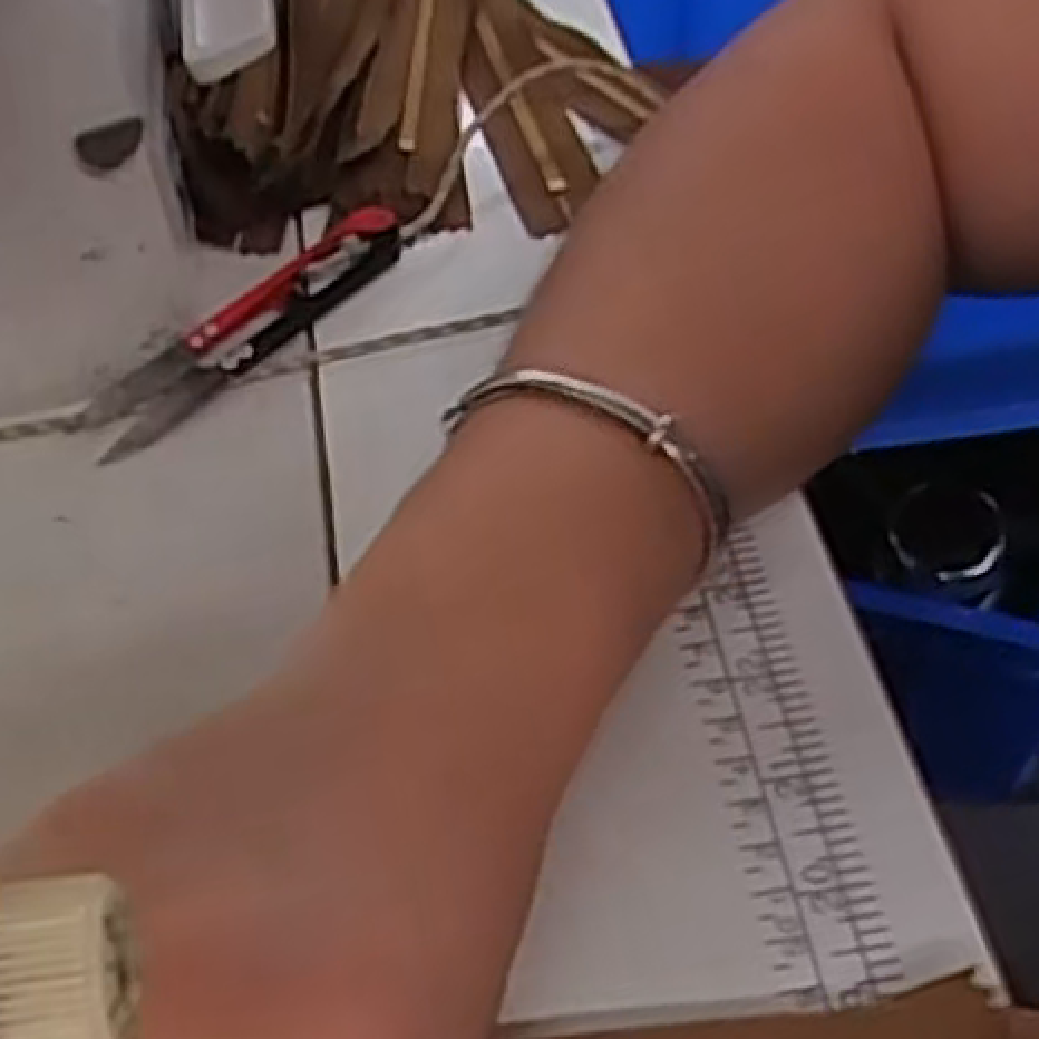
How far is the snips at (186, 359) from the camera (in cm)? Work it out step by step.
Edges: (102, 455), (400, 237)
Physical size ≈ 10.1 cm
Apparent size = sqrt((400 - 102)^2 + (455 - 237)^2) = 369 px
Focal length ≈ 1500 px
Distance from the camera = focal length * physical size / apparent size = 1500 * 10.1 / 369 = 41.1 cm
